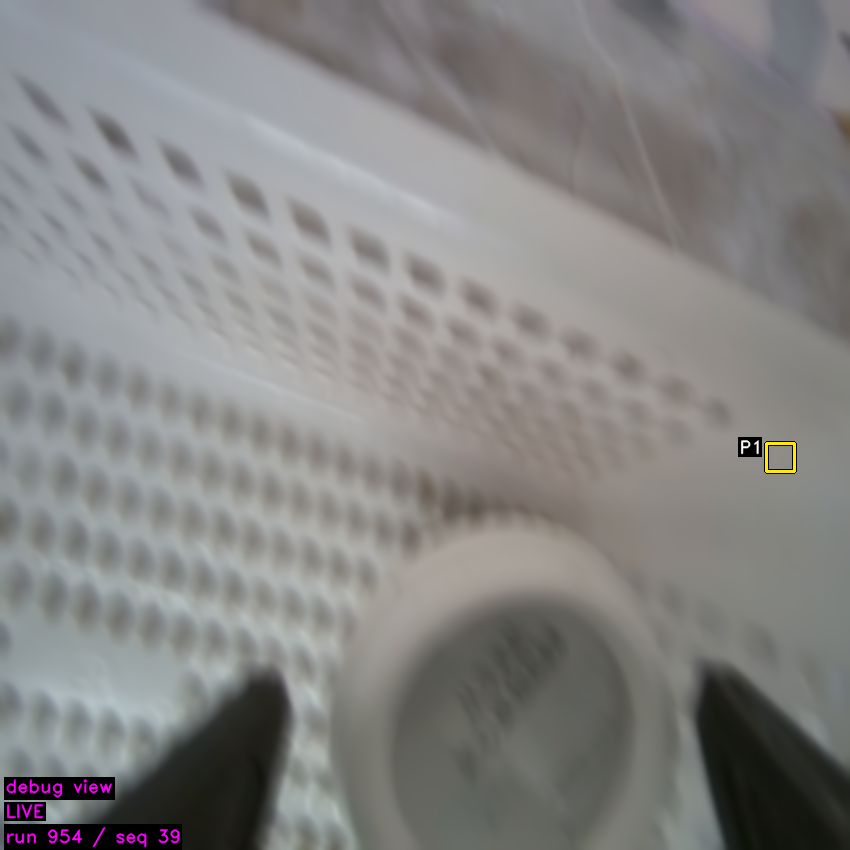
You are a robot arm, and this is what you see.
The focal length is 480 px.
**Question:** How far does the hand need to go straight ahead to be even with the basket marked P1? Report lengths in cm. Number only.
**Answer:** 2.1

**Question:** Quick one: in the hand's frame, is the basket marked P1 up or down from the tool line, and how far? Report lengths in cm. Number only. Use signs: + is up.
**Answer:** 3.9

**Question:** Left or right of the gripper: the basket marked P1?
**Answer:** right

